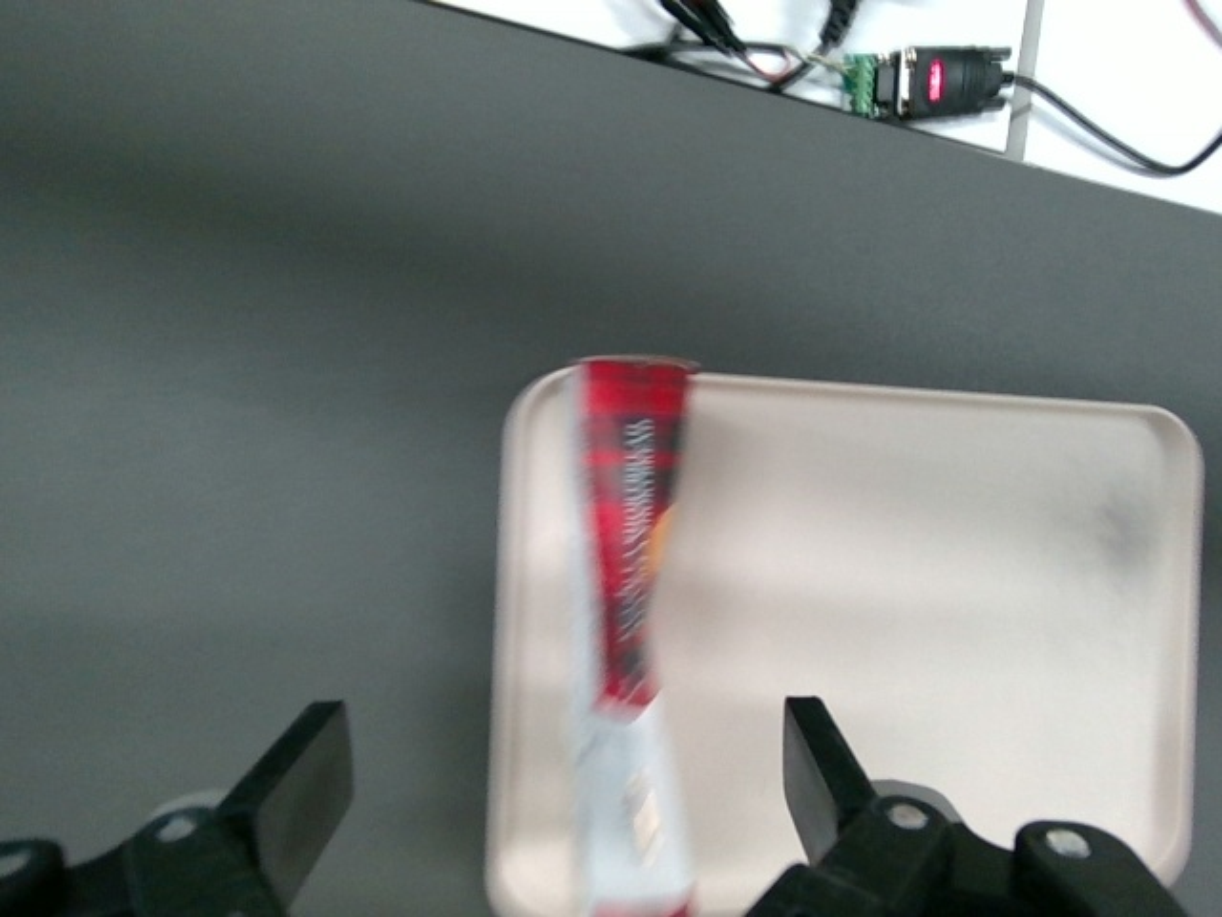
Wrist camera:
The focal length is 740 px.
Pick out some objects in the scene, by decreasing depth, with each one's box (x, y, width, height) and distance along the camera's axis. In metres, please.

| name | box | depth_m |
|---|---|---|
| black serial connector | [844, 48, 166, 72] | 0.384 |
| beige rectangular tray | [487, 371, 716, 546] | 0.381 |

